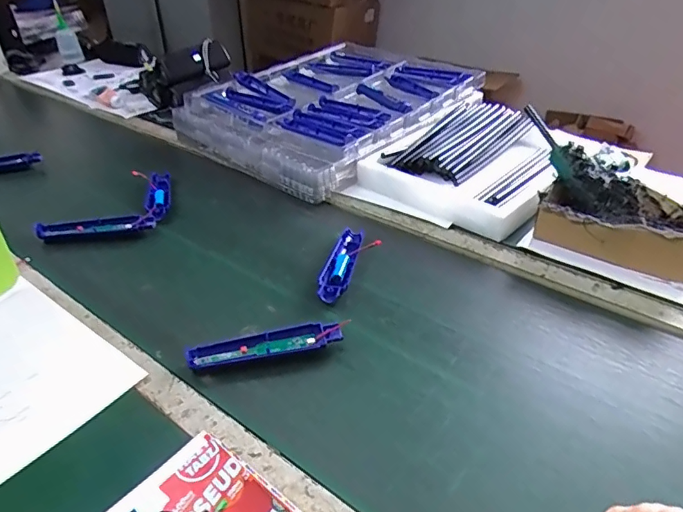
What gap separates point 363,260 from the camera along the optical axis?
0.711 metres

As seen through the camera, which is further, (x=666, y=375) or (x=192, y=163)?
(x=192, y=163)

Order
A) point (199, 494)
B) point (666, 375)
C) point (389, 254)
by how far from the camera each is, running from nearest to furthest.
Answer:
point (199, 494) → point (666, 375) → point (389, 254)

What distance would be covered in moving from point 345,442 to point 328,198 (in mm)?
474

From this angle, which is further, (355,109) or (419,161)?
(355,109)

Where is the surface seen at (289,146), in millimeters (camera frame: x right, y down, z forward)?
(-102, -214, 983)

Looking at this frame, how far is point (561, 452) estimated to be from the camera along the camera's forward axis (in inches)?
18.97

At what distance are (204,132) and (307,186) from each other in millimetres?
310

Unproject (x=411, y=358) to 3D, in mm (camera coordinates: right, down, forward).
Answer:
(80, 117, 575)

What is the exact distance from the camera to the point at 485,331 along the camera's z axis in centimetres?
59.7

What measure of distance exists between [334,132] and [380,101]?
0.649 ft

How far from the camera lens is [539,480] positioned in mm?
463

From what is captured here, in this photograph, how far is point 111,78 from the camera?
159.6cm

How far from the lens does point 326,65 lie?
1.331 metres

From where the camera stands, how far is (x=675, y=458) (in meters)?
0.481

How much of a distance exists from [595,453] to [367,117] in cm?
75.7

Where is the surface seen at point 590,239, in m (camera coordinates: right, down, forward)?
(0.339, -0.022, 0.688)

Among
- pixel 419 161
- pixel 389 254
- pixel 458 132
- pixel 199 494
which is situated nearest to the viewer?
pixel 199 494

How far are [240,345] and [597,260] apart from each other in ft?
1.628

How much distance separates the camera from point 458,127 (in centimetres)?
101.9

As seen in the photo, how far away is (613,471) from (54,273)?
771 millimetres

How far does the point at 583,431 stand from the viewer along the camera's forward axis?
49.9 centimetres

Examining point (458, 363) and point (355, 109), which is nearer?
point (458, 363)
